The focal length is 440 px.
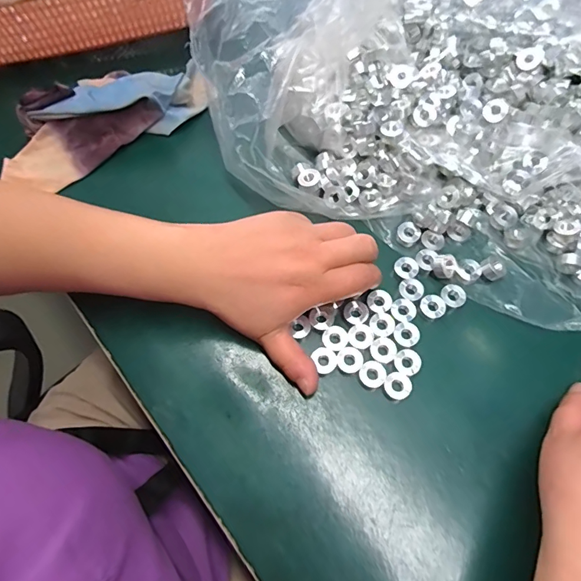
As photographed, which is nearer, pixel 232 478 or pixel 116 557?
pixel 116 557

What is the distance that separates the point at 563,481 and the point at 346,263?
167 millimetres

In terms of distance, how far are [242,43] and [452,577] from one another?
39.7 cm

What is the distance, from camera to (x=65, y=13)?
1.223 ft

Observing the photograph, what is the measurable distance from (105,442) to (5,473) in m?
0.174

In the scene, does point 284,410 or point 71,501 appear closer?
point 71,501

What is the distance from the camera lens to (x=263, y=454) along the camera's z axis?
282 millimetres

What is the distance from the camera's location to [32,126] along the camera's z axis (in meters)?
0.371

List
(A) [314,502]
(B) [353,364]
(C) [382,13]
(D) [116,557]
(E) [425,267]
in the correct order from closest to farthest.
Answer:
(D) [116,557], (A) [314,502], (B) [353,364], (E) [425,267], (C) [382,13]

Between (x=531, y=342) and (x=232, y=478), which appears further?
(x=531, y=342)

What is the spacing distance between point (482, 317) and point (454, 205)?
8.9cm

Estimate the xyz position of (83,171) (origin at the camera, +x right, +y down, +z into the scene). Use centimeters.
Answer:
(-17.7, -10.2, 37.5)

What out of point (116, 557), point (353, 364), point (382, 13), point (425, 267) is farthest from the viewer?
point (382, 13)

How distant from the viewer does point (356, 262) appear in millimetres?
287

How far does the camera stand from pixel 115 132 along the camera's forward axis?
37.8 cm

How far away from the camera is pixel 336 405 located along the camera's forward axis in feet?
0.970

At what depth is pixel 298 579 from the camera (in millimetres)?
256

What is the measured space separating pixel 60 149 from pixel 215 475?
0.969 feet

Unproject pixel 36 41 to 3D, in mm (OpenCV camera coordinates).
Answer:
(-230, -226, 397)

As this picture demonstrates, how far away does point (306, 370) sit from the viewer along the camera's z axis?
291 millimetres

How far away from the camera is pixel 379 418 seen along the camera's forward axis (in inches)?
11.47

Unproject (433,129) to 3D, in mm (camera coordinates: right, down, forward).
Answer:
(117, -131, 358)

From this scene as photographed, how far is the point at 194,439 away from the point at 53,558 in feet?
0.315
